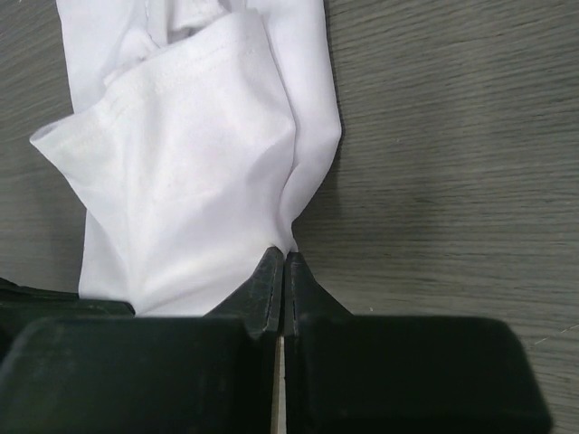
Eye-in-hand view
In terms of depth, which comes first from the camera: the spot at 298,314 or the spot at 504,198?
the spot at 298,314
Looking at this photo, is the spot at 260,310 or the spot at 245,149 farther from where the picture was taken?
the spot at 245,149
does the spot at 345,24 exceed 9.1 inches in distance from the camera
no
